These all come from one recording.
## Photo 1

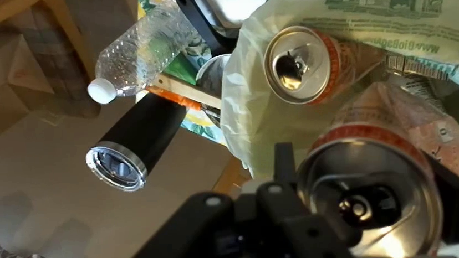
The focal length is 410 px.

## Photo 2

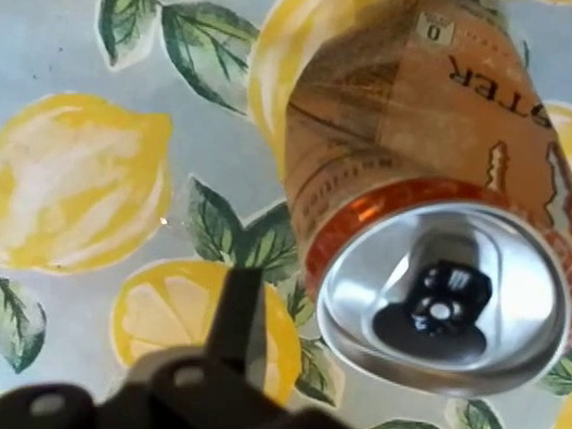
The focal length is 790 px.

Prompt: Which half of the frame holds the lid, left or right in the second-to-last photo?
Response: left

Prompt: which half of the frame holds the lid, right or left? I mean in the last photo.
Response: right

